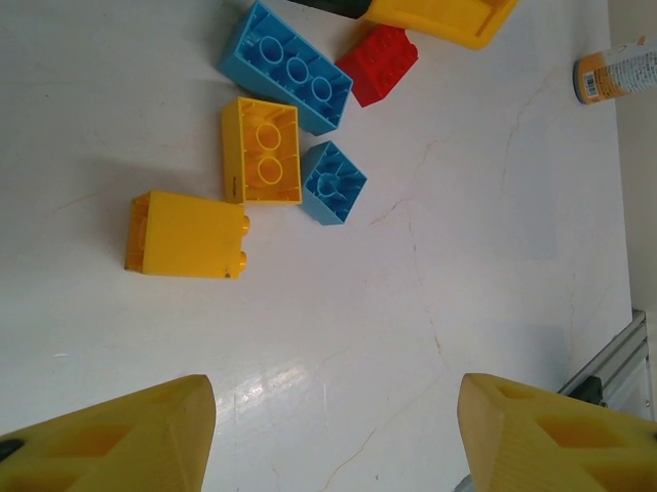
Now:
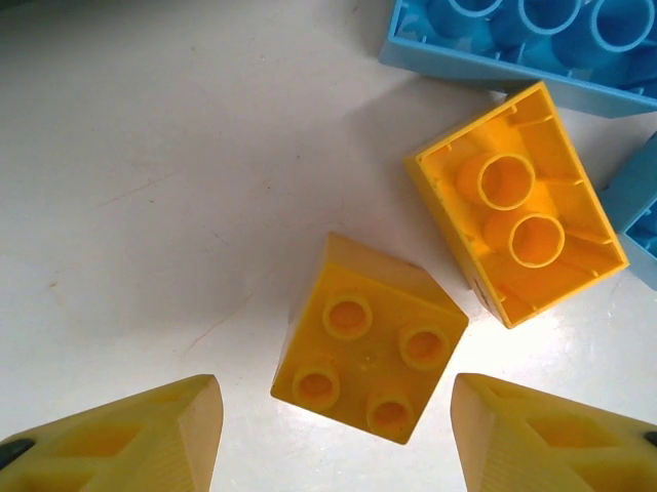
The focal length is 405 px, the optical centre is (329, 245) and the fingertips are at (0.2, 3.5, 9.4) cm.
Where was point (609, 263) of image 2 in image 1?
[294, 197]
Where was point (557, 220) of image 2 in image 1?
[281, 166]
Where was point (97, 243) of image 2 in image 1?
out of view
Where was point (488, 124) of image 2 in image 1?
[268, 111]
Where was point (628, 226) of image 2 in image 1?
[305, 182]
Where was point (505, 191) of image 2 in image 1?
[266, 141]
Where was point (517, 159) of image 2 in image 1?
[275, 129]
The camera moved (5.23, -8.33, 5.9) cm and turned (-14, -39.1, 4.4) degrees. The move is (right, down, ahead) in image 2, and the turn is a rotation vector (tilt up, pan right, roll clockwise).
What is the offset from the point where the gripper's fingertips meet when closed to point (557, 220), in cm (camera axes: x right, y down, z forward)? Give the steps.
In image 1: (281, 166)
Lens distortion: small
With the camera's turn undone = (281, 166) rotated by (14, 39.1, -4.4) degrees = (584, 19)
Parallax in y = 19 − 220 = -201 px
Pixels from centre = 19 − 245 = -226 px
Depth = (focal length × move down − pixels from centre × move ahead) / parallax = (405 × (-8.33) − (-226) × 5.9) / (-201) = (-3373.65 − (-1333.4)) / (-201) = -2040.25 / (-201) = 10.2 cm
Right of the camera = (x − centre x) × depth / focal length = (557 − 329) × 10.2 / 405 = 5.7 cm
Down from the camera = (y − centre y) × depth / focal length = (220 − 245) × 10.2 / 405 = -0.6 cm
Offset = (right, down, depth) − fingertips = (5.7, -0.6, 10.2) − (0.2, 3.5, 9.4) = (5.5, -4.1, 0.8) cm
Is that point where the fingertips would close? no
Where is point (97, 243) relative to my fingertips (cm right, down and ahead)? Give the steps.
In image 1: out of view, so can't triangulate
Depth ≈ 11.7 cm
Right of the camera = (x − centre x) × depth / focal length = (97 − 329) × 11.7 / 405 = -6.7 cm
Down from the camera = (y − centre y) × depth / focal length = (243 − 245) × 11.7 / 405 = -0.1 cm
Offset = (right, down, depth) − fingertips = (-6.7, -0.1, 11.7) − (0.2, 3.5, 9.4) = (-6.9, -3.6, 2.3) cm
Is that point where the fingertips would close? no
